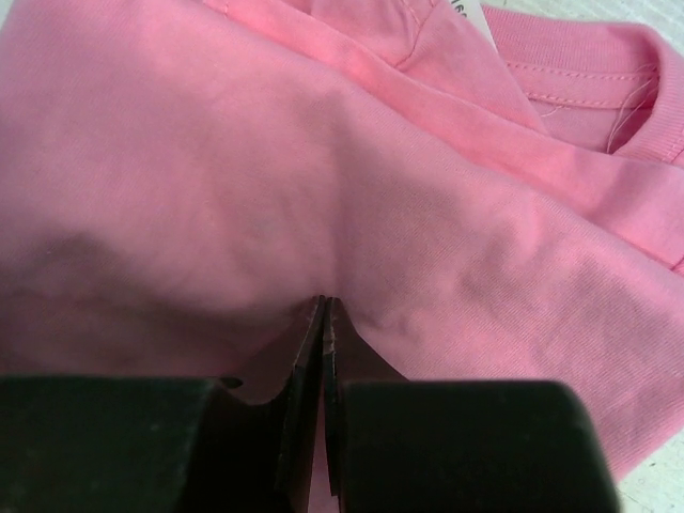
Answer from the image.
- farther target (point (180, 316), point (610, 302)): point (180, 316)
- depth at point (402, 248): 12.4 cm
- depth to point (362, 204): 12.4 cm
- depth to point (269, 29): 12.4 cm
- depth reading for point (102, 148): 11.9 cm
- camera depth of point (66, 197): 11.6 cm
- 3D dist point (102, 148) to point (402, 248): 9.2 cm
